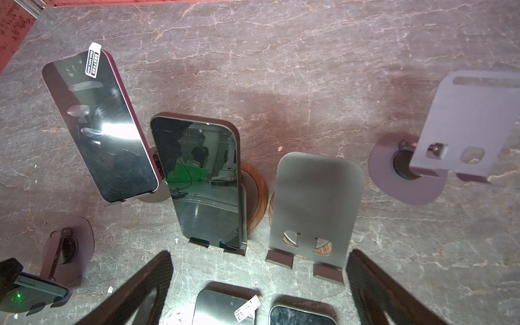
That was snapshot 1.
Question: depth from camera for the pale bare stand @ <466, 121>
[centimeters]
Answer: 15.0

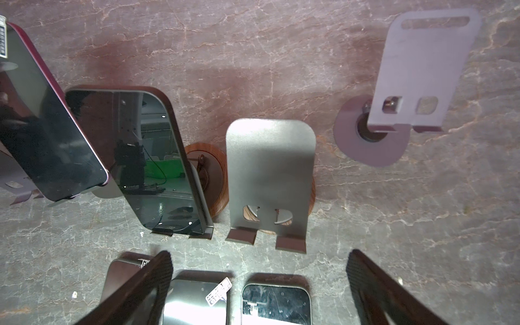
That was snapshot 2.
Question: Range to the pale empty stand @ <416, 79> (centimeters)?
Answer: 14.6

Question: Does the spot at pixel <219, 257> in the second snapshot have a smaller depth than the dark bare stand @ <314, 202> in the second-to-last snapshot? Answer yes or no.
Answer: No.

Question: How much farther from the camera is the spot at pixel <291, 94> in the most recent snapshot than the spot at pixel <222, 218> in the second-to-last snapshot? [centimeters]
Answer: 6.5

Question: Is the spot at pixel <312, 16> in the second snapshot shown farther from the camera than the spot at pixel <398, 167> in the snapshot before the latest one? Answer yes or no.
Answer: Yes.

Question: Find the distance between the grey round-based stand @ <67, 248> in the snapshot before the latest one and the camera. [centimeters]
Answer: 26.0

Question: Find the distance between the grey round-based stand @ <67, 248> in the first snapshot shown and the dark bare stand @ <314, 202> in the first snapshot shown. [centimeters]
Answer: 34.6

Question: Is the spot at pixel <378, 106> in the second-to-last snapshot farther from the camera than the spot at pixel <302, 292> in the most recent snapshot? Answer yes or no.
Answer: Yes.

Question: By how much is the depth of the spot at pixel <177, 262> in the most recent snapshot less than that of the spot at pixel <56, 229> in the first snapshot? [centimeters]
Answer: 6.2

